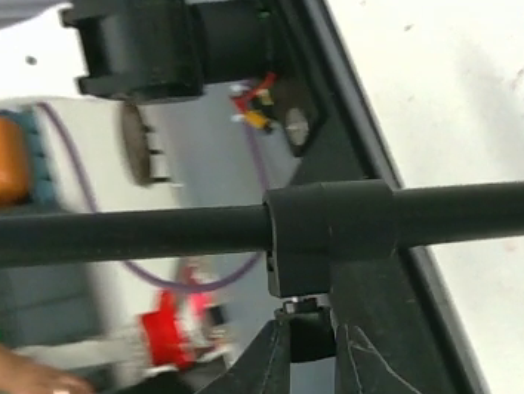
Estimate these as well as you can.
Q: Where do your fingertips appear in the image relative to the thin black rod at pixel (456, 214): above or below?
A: Below
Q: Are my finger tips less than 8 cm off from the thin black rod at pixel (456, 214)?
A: Yes
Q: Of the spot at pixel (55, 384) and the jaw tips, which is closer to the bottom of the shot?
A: The spot at pixel (55, 384)
